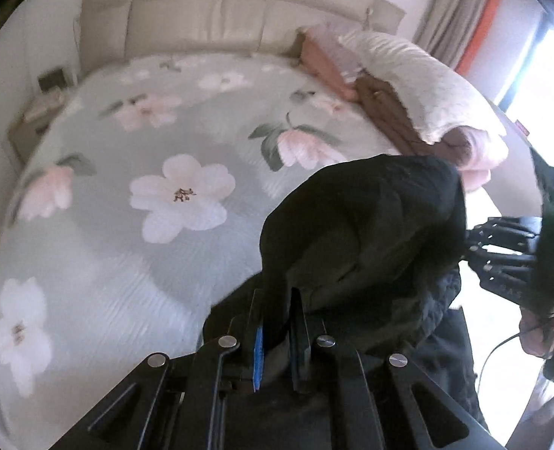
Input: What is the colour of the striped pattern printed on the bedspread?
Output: The bedspread is floral, not striped.
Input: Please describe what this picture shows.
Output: A gripper is positioned over a bunched black garment on a bed with a grey floral bedspread, with pillows or folded textiles towards the far side and another mechanical device visible at the right.
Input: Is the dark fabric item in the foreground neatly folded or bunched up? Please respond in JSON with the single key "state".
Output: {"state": "bunched up"}
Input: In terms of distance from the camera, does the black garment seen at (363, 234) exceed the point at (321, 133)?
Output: no
